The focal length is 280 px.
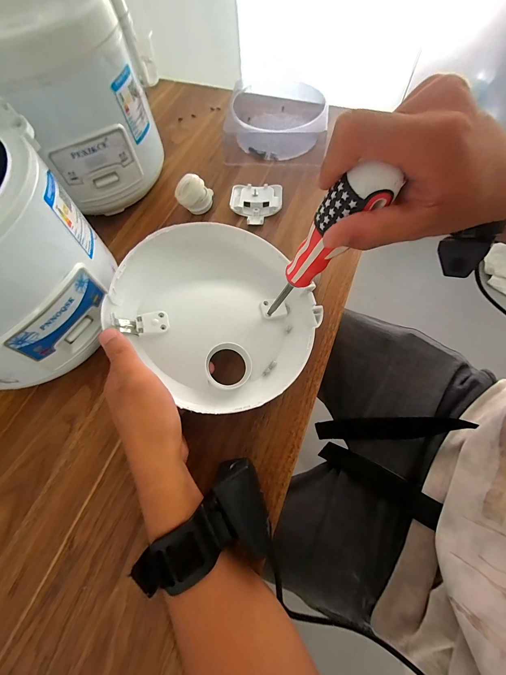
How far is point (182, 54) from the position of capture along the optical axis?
3.783 ft

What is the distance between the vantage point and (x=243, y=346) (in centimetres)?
29.2

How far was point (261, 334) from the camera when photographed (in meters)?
0.303

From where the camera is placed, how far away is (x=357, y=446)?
450 mm

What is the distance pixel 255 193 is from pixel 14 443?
441 millimetres

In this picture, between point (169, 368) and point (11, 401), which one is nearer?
point (169, 368)

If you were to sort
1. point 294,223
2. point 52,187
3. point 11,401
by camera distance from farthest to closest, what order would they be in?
point 294,223 → point 11,401 → point 52,187

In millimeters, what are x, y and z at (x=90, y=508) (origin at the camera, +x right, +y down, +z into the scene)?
(-155, 163, 266)

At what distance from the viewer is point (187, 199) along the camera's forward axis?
15.68 inches

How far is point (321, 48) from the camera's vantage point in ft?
3.010

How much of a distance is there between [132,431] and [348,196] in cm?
21.4

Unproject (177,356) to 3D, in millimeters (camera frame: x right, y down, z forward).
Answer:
(-77, 20, 285)

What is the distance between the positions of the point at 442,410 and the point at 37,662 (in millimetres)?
516

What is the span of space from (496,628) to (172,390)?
29.4cm

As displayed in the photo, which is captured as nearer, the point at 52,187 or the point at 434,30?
the point at 52,187

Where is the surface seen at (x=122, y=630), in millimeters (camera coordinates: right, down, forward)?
(-107, 242, 230)

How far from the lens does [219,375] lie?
31.5 centimetres

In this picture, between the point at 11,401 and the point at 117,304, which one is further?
the point at 11,401

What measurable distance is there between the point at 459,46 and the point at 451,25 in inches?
3.45

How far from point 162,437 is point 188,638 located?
0.402 feet

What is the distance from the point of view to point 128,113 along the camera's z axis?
34.3cm

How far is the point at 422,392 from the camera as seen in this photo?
44.3cm

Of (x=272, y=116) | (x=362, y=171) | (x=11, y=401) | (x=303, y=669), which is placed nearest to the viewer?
(x=362, y=171)
